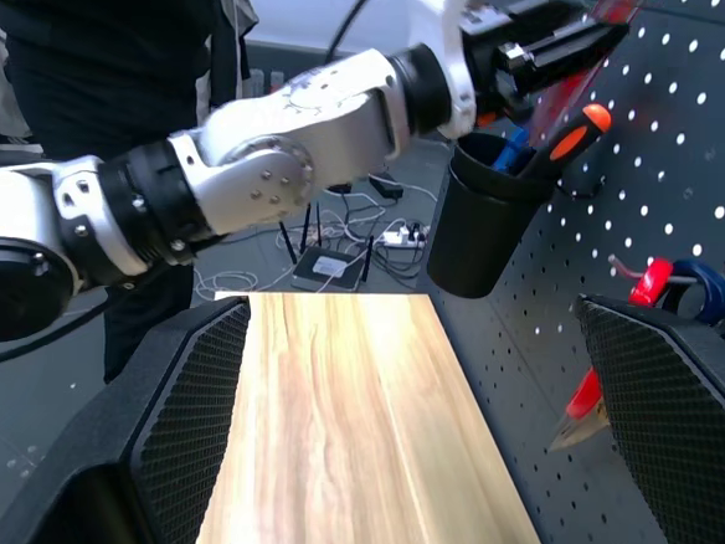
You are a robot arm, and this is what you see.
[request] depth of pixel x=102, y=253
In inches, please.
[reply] 9.4 inches
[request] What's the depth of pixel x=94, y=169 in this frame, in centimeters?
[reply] 24.2 centimeters
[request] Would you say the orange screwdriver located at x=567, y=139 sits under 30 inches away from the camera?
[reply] yes
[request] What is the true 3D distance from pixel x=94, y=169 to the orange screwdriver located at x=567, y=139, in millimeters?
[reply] 277 millimeters
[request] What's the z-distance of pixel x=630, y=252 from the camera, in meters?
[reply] 0.306 meters
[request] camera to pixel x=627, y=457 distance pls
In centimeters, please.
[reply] 8.9 centimeters
